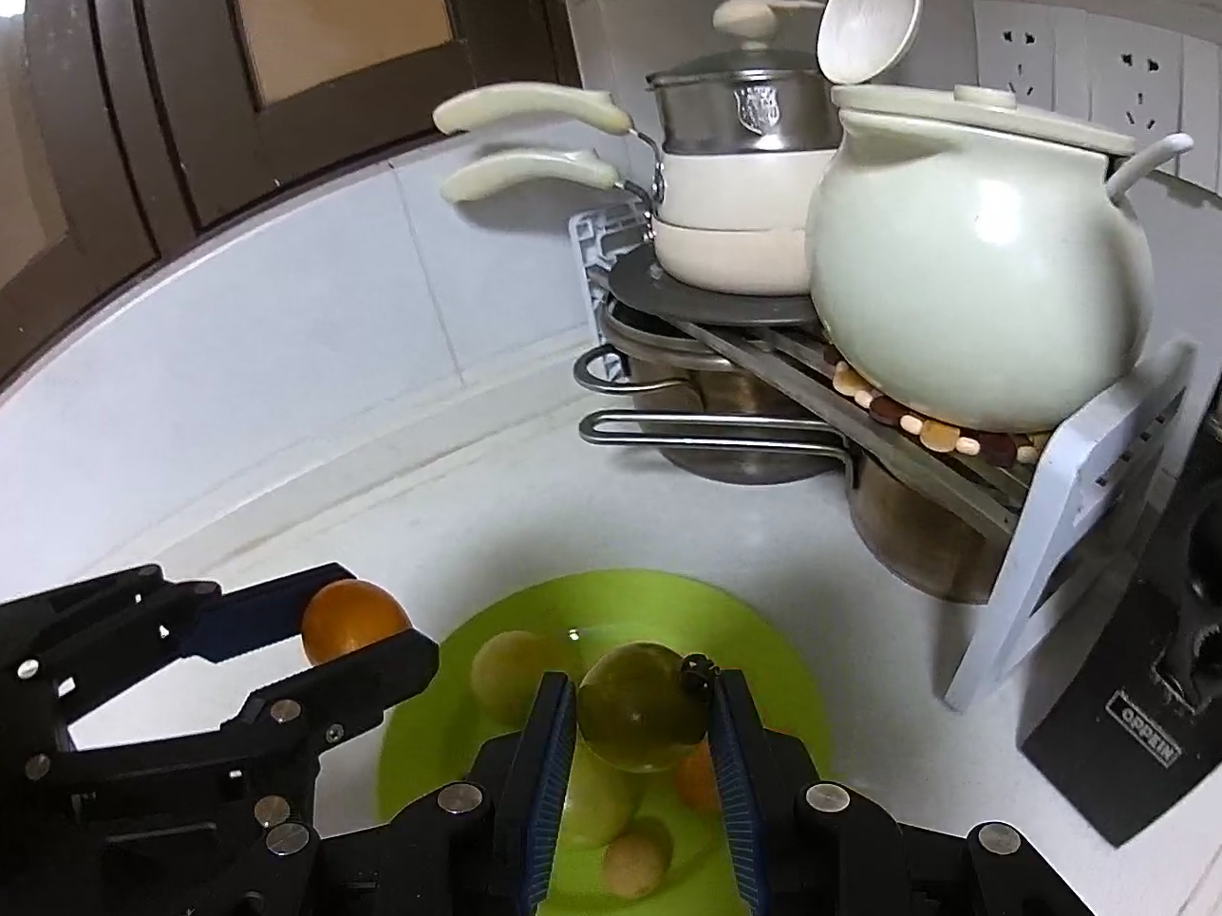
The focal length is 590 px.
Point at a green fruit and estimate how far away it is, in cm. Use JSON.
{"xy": [508, 666], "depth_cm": 26.0}
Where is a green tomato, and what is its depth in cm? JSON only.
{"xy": [603, 799], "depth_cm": 21.3}
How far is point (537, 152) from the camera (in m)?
0.33
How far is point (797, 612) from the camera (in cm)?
31.7
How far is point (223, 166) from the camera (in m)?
0.31
